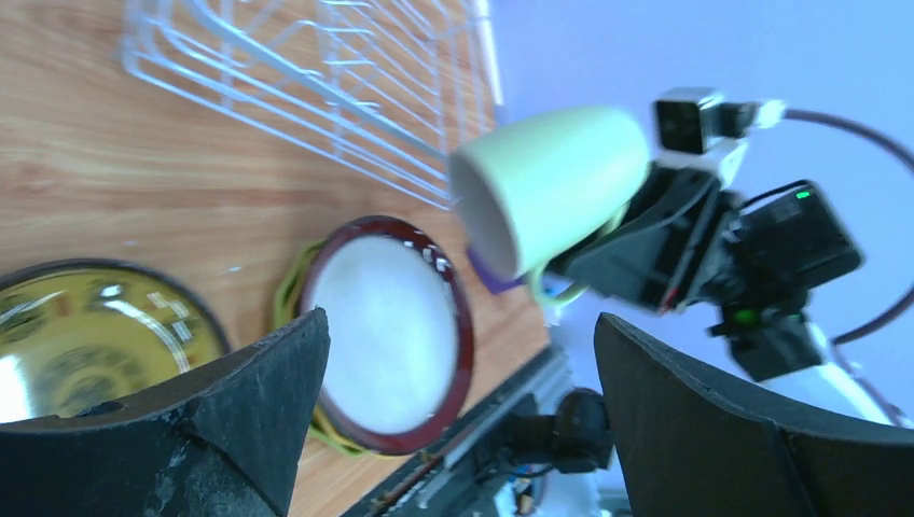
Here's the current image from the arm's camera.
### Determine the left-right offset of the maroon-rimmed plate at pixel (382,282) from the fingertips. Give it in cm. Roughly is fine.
From here, 7cm to the left.

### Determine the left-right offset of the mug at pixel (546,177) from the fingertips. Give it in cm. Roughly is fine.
From here, 4cm to the right.

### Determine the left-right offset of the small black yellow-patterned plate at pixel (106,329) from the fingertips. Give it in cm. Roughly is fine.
From here, 20cm to the left.

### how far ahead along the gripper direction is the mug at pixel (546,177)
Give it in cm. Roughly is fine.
11cm from the fingertips.

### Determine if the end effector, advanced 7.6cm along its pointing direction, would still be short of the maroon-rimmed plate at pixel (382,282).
yes

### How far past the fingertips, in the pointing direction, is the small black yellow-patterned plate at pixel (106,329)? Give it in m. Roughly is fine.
Estimated 0.05m.

